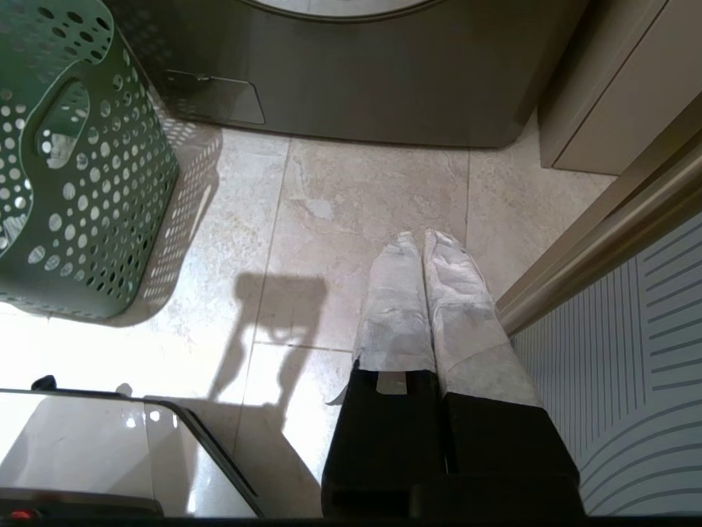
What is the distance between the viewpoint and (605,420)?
0.330 m

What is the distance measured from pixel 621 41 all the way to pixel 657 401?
0.467 meters

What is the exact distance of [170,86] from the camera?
75.7cm

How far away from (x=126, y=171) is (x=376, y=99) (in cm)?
36.1

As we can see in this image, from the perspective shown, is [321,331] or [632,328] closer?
[632,328]

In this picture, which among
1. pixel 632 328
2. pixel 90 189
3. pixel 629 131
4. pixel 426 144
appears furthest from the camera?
pixel 426 144

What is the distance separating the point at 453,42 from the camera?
1.936 ft

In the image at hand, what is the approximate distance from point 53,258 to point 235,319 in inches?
10.54

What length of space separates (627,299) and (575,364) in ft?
0.316

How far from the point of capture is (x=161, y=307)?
2.451 feet

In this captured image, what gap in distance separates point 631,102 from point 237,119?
0.602m

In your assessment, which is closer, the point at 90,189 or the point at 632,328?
the point at 632,328

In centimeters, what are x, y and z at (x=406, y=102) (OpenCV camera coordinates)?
(8.3, -24.2, 70.4)

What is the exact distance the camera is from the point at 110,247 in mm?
635

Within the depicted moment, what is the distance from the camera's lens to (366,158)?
0.820m

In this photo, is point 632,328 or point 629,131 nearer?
point 632,328

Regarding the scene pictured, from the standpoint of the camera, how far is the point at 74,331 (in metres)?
0.740

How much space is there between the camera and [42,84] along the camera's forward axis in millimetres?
730

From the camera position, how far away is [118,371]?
71.8 centimetres

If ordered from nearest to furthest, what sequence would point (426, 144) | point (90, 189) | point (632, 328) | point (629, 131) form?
point (632, 328)
point (90, 189)
point (629, 131)
point (426, 144)

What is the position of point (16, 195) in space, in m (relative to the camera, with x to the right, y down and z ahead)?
(-0.513, -0.105, 0.752)

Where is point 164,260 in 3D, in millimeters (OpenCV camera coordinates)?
(-297, -6, 772)

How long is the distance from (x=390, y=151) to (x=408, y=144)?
0.035m
